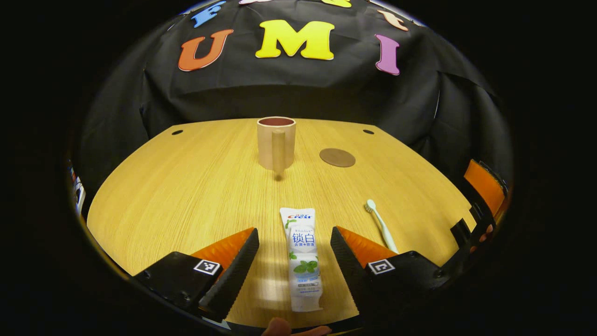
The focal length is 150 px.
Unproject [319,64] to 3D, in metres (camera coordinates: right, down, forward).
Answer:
(0.098, -0.536, 0.497)

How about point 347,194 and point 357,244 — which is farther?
point 347,194

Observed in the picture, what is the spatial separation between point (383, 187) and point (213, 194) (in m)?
0.33

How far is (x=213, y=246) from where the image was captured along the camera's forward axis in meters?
0.09

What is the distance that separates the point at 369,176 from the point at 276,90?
552mm

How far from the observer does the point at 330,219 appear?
201 millimetres

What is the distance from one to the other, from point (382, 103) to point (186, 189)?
903 mm

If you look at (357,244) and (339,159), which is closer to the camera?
(357,244)

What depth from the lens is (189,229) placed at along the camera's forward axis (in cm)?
15.2

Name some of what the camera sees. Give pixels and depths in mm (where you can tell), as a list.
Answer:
- toothbrush [381, 225]
- cup [276, 142]
- desk [186, 186]: 221 mm
- toothpaste [303, 259]
- round coaster [337, 157]: 354 mm

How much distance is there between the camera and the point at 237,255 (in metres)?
0.09

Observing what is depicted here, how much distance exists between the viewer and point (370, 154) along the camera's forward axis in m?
0.40

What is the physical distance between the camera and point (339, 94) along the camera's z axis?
597mm

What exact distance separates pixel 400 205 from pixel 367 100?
2.095 feet

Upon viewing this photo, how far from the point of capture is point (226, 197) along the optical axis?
21.6 cm

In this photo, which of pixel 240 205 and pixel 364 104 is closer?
pixel 240 205

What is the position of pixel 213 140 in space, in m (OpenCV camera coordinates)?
(-0.257, -0.107, 0.400)

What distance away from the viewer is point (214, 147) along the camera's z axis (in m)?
0.36
